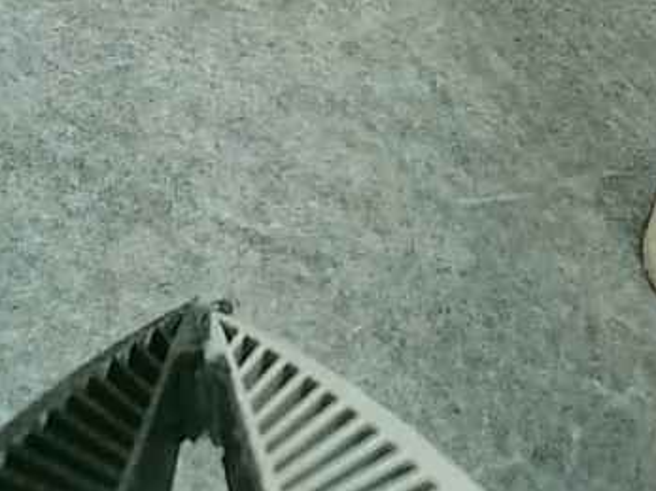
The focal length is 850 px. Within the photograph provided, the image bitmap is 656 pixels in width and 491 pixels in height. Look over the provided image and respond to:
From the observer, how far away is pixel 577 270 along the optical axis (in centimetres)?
25.7

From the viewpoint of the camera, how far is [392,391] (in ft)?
0.70

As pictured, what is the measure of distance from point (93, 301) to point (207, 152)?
0.177 ft

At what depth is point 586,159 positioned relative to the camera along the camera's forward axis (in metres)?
0.28

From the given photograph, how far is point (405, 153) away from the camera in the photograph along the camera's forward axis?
0.25m

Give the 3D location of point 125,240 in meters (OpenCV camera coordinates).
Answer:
(-0.049, -0.001, 0.203)

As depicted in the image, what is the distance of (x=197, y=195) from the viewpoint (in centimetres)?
21.7

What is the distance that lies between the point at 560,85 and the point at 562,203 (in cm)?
5.1

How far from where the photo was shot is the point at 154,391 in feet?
0.37

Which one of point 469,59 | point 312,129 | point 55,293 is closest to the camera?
point 55,293

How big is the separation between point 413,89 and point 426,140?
19 mm

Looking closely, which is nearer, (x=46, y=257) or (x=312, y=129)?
(x=46, y=257)

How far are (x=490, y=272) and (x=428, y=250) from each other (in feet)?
0.06

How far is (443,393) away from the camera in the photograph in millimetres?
219

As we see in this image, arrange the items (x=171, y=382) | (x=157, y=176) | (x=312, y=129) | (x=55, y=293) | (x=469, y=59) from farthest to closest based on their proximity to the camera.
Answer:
(x=469, y=59), (x=312, y=129), (x=157, y=176), (x=55, y=293), (x=171, y=382)

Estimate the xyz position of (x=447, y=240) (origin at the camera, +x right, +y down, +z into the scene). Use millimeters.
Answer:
(33, -1, 244)

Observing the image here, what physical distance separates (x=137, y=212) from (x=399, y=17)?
0.12 m

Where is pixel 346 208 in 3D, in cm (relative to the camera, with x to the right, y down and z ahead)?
(0.5, -1.0, 23.5)

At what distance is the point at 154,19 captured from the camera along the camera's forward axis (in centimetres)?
24.1

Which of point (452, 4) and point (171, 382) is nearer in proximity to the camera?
point (171, 382)

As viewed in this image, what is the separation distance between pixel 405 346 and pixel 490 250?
45 mm

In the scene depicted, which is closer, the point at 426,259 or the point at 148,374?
the point at 148,374

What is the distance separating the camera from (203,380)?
121 millimetres
